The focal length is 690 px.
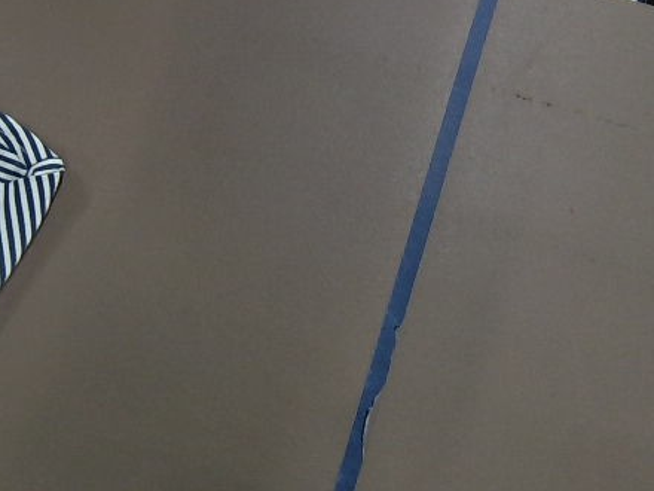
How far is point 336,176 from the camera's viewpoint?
1.260 ft

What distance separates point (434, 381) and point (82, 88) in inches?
10.08

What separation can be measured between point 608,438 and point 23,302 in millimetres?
316

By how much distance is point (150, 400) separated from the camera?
14.00 inches

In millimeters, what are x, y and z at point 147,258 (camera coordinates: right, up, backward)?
(-98, -7, -371)

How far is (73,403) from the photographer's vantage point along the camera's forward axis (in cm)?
35.4

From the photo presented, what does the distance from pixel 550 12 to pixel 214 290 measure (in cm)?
25.4

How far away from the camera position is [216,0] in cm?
40.1

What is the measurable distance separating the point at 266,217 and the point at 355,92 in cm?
8.9

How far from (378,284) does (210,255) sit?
0.093m

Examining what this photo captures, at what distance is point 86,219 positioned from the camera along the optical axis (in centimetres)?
37.4

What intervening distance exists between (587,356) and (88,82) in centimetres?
31.5

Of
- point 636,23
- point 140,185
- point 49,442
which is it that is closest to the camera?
point 49,442

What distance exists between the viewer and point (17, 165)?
37.0cm

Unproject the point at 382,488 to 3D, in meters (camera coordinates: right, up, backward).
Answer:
(0.028, -0.123, -0.353)

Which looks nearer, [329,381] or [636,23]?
[329,381]

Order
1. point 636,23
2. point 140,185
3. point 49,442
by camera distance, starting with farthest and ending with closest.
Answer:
point 636,23, point 140,185, point 49,442

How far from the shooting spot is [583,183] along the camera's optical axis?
0.390 meters

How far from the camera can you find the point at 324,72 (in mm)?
396

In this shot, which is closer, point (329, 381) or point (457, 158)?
point (329, 381)

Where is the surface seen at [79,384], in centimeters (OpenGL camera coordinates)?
(-13.0, -7.3, -35.6)

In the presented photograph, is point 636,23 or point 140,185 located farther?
point 636,23

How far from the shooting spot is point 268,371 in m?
0.362
